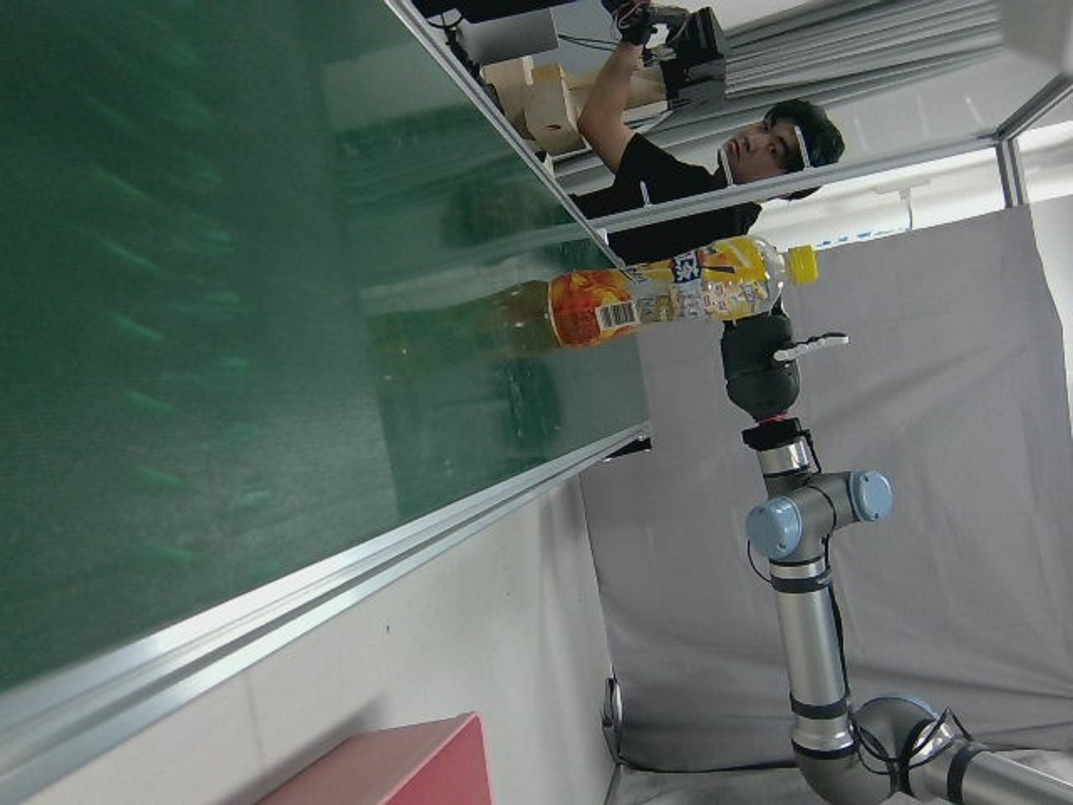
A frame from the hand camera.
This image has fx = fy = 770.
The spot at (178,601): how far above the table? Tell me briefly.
It's 0.000 m up.

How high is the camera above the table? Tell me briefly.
The camera is at 0.134 m.

